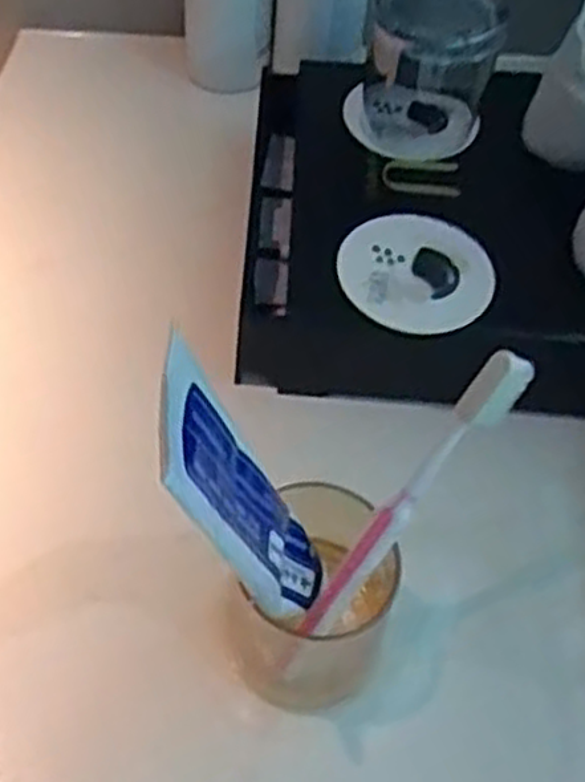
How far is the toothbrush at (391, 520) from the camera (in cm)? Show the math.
Edge pixels: (521, 356), (311, 638)
Real size across the line of sight ≈ 14.8 cm
Size in pixels = √((521 − 311)² + (638 − 356)²) = 352 px
Focal length ≈ 910 px
Distance from the camera = focal length × real size ÷ size in pixels = 910 × 14.8 ÷ 352 = 38.3 cm
